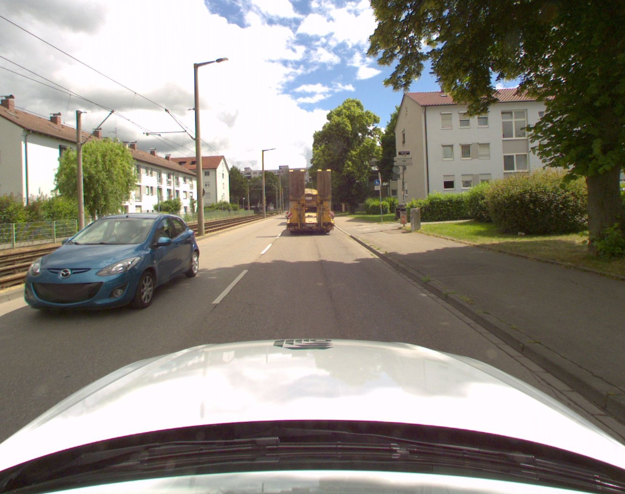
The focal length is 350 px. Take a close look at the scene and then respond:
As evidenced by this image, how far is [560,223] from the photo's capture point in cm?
1205

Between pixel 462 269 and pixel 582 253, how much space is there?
253cm

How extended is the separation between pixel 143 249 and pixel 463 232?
12.4 m

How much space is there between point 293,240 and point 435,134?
19.2 m

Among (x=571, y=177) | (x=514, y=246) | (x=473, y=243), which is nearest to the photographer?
(x=571, y=177)

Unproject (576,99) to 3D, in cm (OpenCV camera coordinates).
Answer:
(537, -296, 713)

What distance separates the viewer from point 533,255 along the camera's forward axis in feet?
27.6

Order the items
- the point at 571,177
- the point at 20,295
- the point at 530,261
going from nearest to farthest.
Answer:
the point at 20,295 < the point at 571,177 < the point at 530,261

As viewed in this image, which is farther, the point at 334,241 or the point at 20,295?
the point at 334,241

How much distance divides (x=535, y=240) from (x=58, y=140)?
37724 millimetres

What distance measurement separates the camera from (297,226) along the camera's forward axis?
18.8 meters

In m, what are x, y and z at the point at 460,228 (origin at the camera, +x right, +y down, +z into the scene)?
(6.59, -0.86, 16.07)

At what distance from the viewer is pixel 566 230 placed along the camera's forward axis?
1212 centimetres

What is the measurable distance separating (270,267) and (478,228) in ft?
34.5

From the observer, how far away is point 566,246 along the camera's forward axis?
30.1 ft

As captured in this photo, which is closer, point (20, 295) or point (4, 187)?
point (20, 295)

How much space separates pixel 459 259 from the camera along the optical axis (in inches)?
346

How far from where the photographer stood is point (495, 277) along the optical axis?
681cm

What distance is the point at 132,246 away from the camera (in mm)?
5810

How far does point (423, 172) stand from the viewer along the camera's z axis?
29.9m

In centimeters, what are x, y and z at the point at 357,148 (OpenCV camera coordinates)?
(617, -1340, 4775)

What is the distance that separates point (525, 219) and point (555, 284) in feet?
24.2
